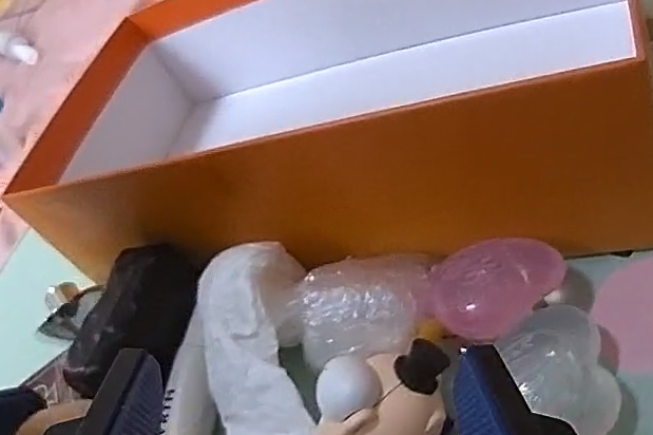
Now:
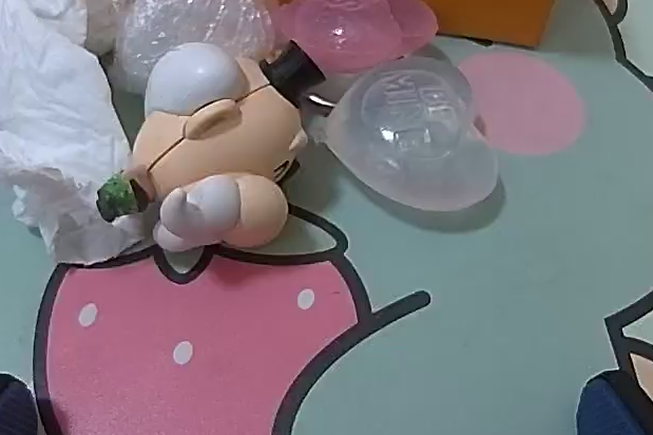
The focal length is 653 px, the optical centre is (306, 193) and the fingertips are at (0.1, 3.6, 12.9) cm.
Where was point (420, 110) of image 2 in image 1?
[539, 372]
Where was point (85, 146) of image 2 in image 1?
[289, 434]
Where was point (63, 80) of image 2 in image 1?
[263, 390]
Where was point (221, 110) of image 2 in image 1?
[362, 418]
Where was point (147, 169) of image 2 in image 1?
out of view
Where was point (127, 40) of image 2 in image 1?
[307, 339]
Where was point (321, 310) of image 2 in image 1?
out of view
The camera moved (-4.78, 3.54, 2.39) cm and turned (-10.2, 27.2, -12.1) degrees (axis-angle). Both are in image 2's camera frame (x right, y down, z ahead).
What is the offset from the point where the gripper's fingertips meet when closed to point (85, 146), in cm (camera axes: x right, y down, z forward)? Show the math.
In image 1: (289, 434)
Lens distortion: small
Corrected for the turn = (289, 434) rotated by (10.2, -27.2, 12.1) degrees = (-86, 289)
Parallax in x = -86 − 85 = -171 px
Pixels from centre = -86 − 306 = -392 px
Depth = (focal length × move right − pixels from centre × move ahead) ÷ parallax = (653 × (-4.78) − (-392) × 2.39) ÷ (-171) = (-3121.34 − (-936.88)) ÷ (-171) = -2184.46 ÷ (-171) = 12.8 cm
Right of the camera ≈ -4.5 cm
Down from the camera ≈ -1.0 cm
Offset = (right, down, depth) − fingertips = (-4.5, -1.0, 12.8) − (0.1, 3.6, 12.9) = (-4.6, -4.6, -0.1) cm
Is that point where the fingertips would close? no
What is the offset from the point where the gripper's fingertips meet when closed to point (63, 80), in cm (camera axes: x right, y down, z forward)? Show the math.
In image 1: (263, 390)
Lens distortion: significant, but it mostly cancels in the depth
Corrected for the turn = (263, 390) rotated by (10.2, -27.2, 12.1) degrees = (-112, 239)
Parallax in x = -112 − 63 = -175 px
Pixels from centre = -112 − 306 = -418 px
Depth = (focal length × move right − pixels from centre × move ahead) ÷ parallax = (653 × (-4.78) − (-418) × 2.39) ÷ (-175) = (-3121.34 − (-999.02)) ÷ (-175) = -2122.32 ÷ (-175) = 12.1 cm
Right of the camera ≈ -4.8 cm
Down from the camera ≈ -2.2 cm
Offset = (right, down, depth) − fingertips = (-4.8, -2.2, 12.1) − (0.1, 3.6, 12.9) = (-4.9, -5.8, -0.8) cm
Is that point where the fingertips would close? no
